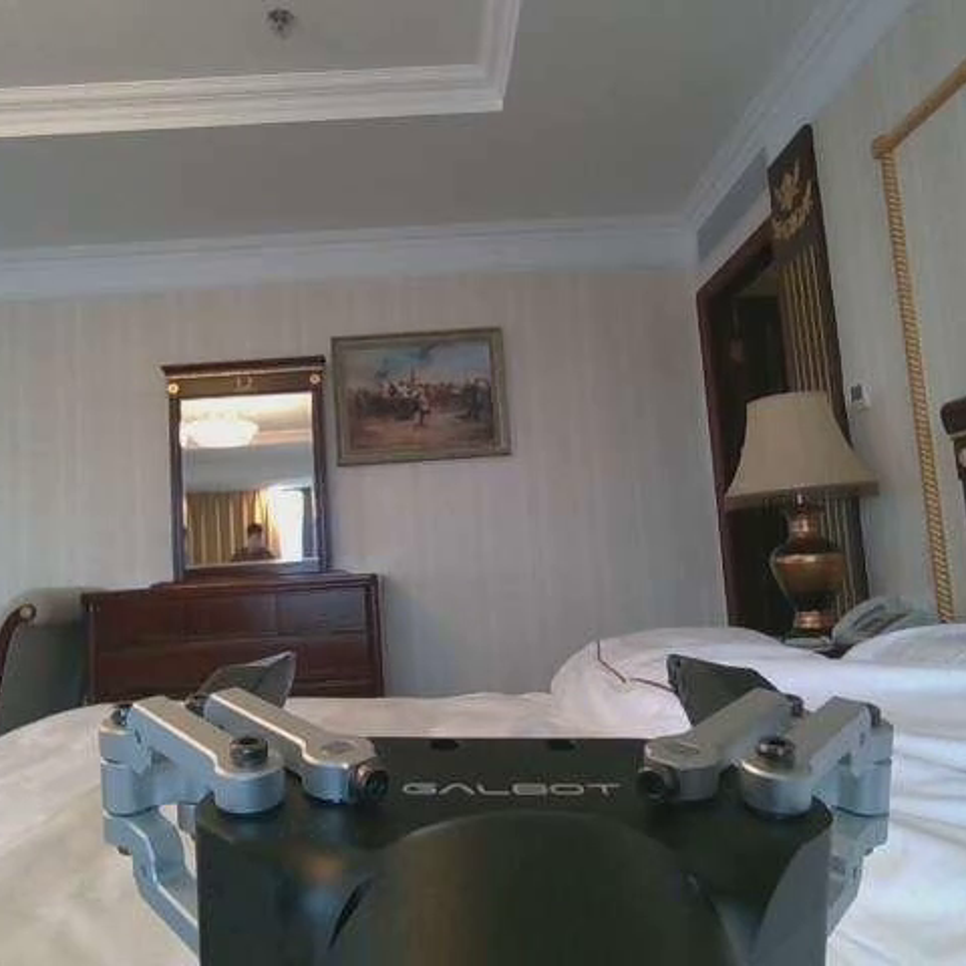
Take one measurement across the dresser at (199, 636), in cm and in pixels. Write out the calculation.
True span ≈ 110.8 cm
Edge pixels: (87, 638), (383, 634)
Span in pixels = √((383 - 87)² + (638 - 634)²) = 296 px
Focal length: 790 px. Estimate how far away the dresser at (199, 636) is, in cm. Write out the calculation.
Distance from the camera = focal length × true span / span in pixels = 790 × 110.8 / 296 = 295.7 cm
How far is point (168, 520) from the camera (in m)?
3.39
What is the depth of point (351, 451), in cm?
344.5
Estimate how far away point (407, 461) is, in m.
3.45
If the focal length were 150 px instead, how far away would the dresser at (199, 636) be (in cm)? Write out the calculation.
Distance from the camera = focal length × true span / span in pixels = 150 × 110.8 / 296 = 56.1 cm
